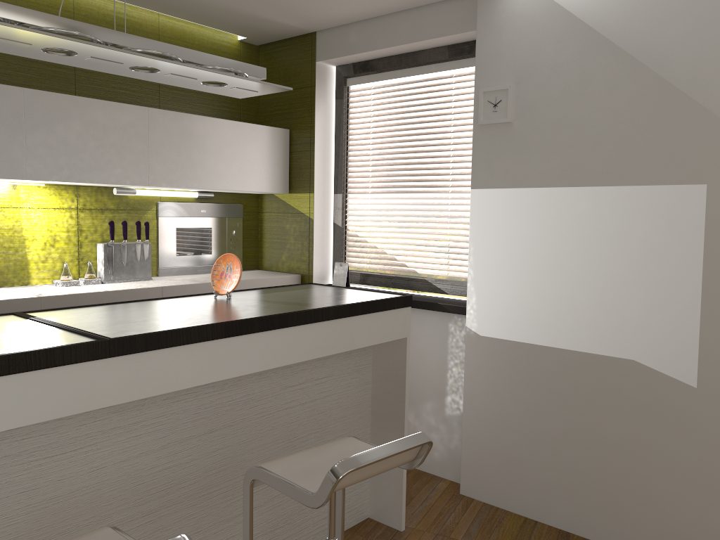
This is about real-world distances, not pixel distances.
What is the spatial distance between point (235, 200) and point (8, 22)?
2.55 metres

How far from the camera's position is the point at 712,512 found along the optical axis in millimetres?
2583

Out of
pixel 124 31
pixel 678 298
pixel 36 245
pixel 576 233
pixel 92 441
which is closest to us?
pixel 92 441

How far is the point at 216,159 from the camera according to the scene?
378 centimetres

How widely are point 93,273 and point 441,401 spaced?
6.83 ft

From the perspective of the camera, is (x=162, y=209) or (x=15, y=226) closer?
(x=15, y=226)

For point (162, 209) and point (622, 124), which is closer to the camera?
point (622, 124)

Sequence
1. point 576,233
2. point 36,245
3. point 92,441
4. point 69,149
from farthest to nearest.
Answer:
point 36,245, point 69,149, point 576,233, point 92,441

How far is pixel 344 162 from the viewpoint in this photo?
4164 mm

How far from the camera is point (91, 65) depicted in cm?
211

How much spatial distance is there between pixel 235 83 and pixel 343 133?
6.00 ft

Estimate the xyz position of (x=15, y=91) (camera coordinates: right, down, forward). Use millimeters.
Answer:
(-1603, -830, 2905)

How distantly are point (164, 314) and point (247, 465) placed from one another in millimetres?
706

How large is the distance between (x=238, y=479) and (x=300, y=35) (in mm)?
2912

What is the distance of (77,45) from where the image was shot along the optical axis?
185 centimetres

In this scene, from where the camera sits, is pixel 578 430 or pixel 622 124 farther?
pixel 578 430

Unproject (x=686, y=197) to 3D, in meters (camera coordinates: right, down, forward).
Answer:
(1.35, -0.30, 2.58)

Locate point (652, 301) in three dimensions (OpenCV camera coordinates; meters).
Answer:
(1.26, 0.14, 2.69)

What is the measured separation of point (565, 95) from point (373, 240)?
62.6 inches

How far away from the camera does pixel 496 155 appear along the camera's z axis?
3131 millimetres

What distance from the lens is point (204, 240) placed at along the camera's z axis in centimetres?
415

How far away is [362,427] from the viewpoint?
3010 mm

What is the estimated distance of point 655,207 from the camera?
2661 millimetres
